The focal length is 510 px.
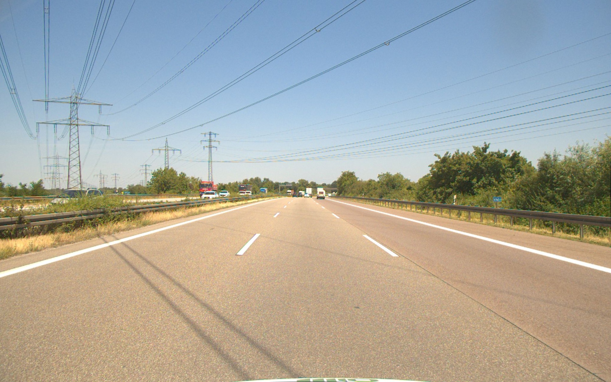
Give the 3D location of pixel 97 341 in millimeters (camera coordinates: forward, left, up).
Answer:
(5201, 2153, -1483)

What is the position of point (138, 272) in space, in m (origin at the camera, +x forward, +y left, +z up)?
(9.73, 3.26, -1.53)

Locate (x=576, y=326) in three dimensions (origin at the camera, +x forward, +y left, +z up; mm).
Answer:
(5977, -3099, -1535)

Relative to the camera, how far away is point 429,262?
11414mm

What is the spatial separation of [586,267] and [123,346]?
950 cm

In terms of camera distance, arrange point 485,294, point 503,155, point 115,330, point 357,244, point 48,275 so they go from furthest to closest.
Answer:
point 503,155, point 357,244, point 48,275, point 485,294, point 115,330

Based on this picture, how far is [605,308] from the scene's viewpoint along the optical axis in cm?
696

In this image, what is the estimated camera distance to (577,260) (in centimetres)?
1217

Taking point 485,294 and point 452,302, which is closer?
point 452,302

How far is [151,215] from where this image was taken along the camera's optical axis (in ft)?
81.9

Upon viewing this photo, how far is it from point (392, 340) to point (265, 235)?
12.7m

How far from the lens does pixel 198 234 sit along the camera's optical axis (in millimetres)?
18052

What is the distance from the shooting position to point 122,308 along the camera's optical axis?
6.70 metres

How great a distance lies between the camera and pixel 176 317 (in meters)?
6.25

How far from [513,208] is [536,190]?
6.95 ft

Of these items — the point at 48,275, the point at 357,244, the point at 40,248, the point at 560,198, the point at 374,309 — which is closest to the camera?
the point at 374,309

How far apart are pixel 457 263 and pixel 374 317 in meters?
5.48

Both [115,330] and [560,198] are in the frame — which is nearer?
[115,330]

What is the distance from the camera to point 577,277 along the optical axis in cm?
948

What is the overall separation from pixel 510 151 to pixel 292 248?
36423mm

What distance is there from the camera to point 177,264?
10856 mm

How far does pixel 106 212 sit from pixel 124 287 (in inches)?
516

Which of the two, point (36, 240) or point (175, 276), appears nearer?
point (175, 276)
